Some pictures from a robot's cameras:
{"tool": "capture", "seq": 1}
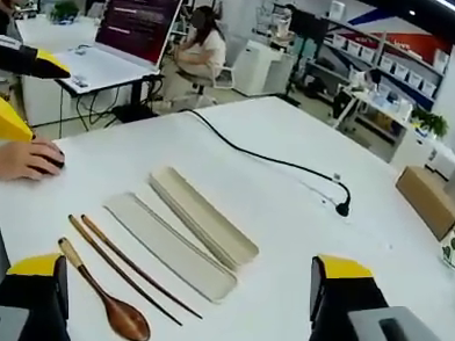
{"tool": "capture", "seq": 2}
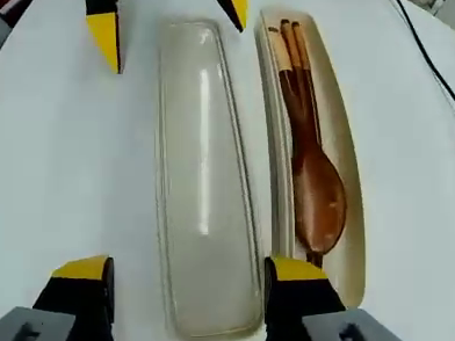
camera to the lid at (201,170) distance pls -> 0.147 m or so.
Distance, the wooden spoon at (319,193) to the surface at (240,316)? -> They're about 0.083 m apart.
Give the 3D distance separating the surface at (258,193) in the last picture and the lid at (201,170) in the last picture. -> Roughly 0.037 m.
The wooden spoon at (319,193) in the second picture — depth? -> The depth is 0.137 m.
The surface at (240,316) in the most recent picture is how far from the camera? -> Estimated at 0.123 m.
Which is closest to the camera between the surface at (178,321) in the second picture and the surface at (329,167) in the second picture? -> The surface at (178,321) in the second picture, it seems.
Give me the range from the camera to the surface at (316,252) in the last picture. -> I'd say 0.130 m.
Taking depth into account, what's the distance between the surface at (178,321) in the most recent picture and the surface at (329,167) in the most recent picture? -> Somewhere around 0.126 m.
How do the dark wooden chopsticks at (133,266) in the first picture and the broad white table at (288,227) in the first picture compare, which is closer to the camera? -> The dark wooden chopsticks sits closer.
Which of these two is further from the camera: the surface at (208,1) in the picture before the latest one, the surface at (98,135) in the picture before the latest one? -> The more distant is the surface at (208,1) in the picture before the latest one.
